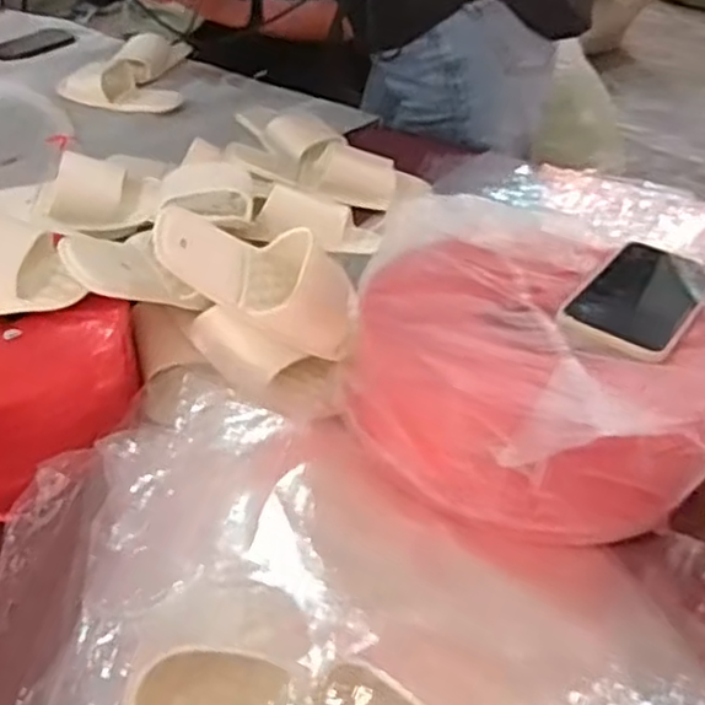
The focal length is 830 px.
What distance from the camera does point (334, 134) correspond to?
126.4 centimetres

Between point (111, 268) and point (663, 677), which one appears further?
point (111, 268)

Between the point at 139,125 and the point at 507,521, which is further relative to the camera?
the point at 139,125

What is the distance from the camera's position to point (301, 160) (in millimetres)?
1218

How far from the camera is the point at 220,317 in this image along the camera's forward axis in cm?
75.8

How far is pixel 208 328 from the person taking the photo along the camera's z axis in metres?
0.763

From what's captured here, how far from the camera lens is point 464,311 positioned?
705mm

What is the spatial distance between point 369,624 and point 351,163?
0.690 m

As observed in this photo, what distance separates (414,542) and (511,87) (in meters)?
0.803

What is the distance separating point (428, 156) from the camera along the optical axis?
126.8cm

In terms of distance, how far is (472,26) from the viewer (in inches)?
47.02

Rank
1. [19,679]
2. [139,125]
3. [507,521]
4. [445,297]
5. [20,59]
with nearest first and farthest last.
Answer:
[19,679] < [507,521] < [445,297] < [139,125] < [20,59]

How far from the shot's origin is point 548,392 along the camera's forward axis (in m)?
0.623

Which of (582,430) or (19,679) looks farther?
(582,430)

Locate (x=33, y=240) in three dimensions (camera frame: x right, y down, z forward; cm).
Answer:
(-28.3, -10.1, 69.7)

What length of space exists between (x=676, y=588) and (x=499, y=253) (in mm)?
298

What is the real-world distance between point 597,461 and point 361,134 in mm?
819

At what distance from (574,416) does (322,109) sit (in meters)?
0.970

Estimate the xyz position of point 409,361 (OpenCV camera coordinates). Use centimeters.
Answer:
(3.9, 0.6, 67.6)

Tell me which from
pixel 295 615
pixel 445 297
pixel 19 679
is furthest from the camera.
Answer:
pixel 445 297

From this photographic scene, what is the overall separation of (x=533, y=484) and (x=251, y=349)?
0.270 m

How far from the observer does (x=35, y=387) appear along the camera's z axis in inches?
24.45

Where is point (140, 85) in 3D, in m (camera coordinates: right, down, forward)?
(-0.376, -0.476, 1.415)
